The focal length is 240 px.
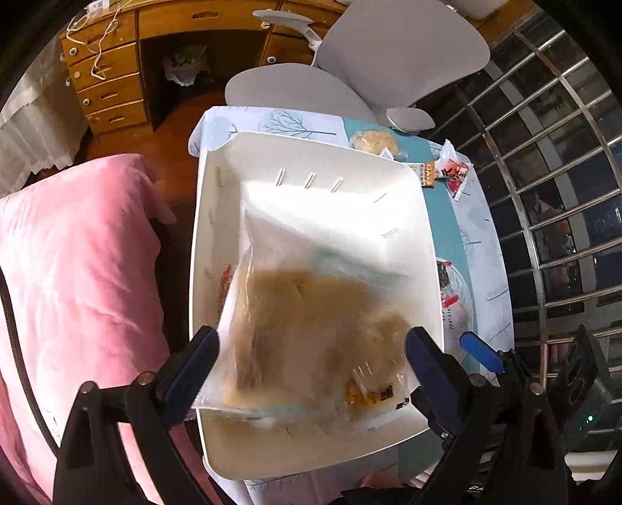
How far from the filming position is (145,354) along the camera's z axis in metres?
0.357

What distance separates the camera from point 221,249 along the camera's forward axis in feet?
0.844

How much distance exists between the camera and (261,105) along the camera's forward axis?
57.0 cm

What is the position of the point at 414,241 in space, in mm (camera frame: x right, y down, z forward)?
(129, -29, 275)

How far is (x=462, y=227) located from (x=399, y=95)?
45.3 centimetres

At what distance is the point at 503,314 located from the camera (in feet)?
1.419

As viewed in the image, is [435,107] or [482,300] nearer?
[482,300]

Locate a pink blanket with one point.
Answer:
(78, 272)

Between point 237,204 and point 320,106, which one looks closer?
point 237,204

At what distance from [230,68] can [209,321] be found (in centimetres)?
150.1

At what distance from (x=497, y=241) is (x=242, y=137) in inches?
24.52

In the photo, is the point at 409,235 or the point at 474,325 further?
the point at 474,325

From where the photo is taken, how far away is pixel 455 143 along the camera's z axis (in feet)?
2.228

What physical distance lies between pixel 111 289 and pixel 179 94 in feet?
4.079

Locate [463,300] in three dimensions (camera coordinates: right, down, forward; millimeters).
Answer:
(288, 67, 380)

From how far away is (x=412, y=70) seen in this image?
48.3 cm

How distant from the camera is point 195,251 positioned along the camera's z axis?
0.169m

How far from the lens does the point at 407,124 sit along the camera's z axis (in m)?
0.407
